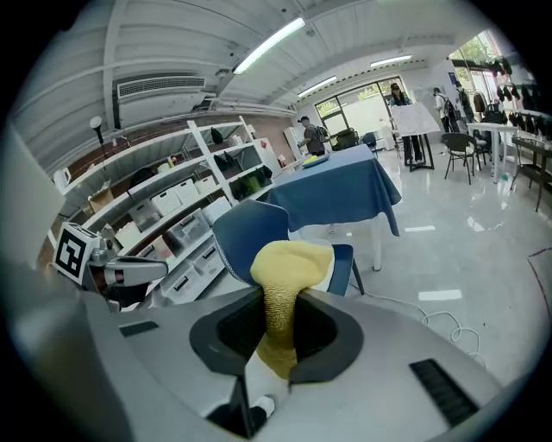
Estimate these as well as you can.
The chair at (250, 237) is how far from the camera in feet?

2.1

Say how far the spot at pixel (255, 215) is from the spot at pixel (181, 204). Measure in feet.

3.7

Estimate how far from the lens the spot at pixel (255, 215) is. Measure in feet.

2.3

